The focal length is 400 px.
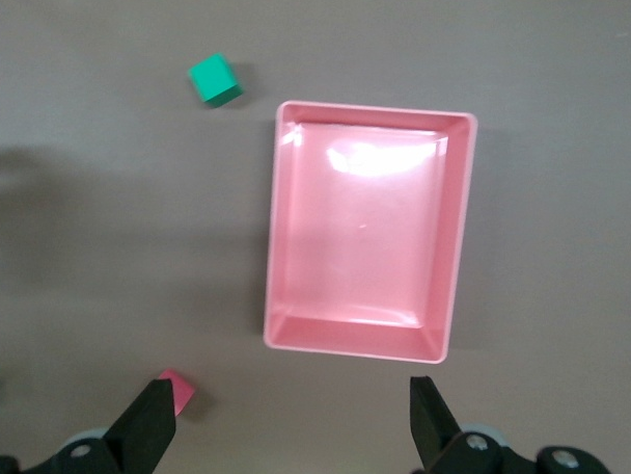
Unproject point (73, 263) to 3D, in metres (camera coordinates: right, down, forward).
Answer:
(-0.396, 0.043, 0.654)

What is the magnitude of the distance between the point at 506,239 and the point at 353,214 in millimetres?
231

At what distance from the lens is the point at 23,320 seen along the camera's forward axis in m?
0.676

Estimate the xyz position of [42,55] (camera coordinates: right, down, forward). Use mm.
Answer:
(-417, -276, 609)

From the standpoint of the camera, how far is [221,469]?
687mm

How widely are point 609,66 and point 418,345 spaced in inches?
18.52

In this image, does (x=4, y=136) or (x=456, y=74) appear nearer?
(x=456, y=74)

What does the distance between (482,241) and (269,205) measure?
1.065 feet

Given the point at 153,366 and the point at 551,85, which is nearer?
the point at 551,85

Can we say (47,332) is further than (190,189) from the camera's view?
Yes

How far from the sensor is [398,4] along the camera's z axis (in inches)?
22.02

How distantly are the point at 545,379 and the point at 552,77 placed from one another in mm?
452

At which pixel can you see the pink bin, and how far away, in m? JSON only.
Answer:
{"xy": [457, 236], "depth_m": 0.512}

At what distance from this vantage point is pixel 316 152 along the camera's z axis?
0.596m

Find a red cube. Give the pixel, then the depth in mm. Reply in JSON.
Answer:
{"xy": [182, 389], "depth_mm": 650}

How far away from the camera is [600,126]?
560 millimetres

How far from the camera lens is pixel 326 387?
65.0 centimetres

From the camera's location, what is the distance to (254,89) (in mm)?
592

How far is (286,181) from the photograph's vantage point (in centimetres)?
57.2
